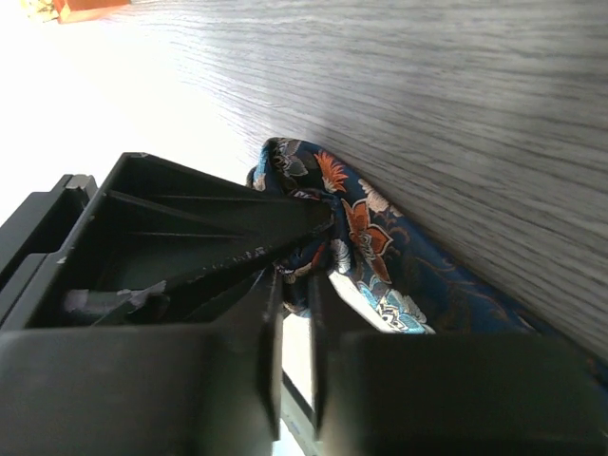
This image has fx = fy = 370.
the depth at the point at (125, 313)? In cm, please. Approximately 9.5 centimeters
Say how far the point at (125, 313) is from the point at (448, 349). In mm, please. Approximately 86 millimeters
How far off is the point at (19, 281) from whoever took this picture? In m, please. Approximately 0.093 meters
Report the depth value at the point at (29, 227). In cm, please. Approximately 10.7 centimeters
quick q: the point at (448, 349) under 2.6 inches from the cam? Yes
